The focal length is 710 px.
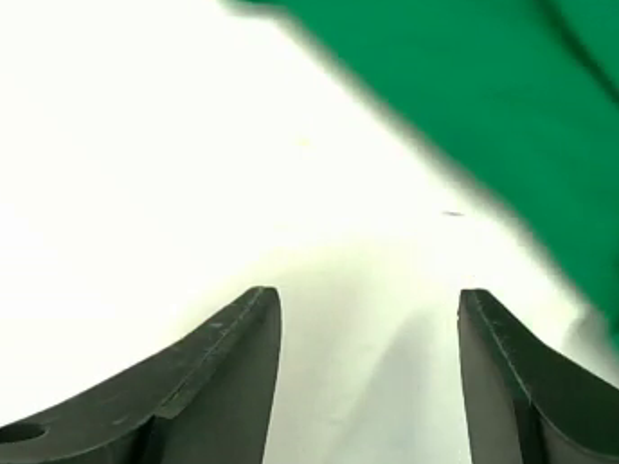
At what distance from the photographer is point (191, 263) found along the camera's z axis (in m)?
0.196

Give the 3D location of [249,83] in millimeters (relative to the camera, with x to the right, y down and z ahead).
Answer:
(-16, -39, 190)

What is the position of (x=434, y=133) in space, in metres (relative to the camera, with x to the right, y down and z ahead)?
(0.032, -0.025, 0.180)

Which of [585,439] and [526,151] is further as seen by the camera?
[526,151]

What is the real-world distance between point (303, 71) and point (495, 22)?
0.052 m

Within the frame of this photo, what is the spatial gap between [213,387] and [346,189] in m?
0.097

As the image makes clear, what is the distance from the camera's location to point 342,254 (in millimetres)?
188

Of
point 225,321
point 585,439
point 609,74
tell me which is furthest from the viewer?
point 609,74

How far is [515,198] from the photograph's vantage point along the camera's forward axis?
177 mm

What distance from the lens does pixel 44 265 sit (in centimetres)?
20.4

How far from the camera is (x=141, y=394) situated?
0.092 meters

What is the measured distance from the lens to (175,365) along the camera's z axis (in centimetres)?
10.3

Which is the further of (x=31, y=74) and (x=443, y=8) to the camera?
(x=31, y=74)

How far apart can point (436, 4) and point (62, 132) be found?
107 millimetres

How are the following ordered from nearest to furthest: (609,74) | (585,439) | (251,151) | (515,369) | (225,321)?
(585,439), (515,369), (225,321), (609,74), (251,151)

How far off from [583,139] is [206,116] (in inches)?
3.92

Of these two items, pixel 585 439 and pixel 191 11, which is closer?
pixel 585 439

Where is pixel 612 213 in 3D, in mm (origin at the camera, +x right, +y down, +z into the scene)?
(77, -5, 172)

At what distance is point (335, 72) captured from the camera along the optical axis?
0.186 meters

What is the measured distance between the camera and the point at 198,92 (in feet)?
0.631

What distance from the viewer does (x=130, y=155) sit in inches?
7.76

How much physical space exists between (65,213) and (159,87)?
0.043 metres

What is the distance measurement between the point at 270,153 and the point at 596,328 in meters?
0.098
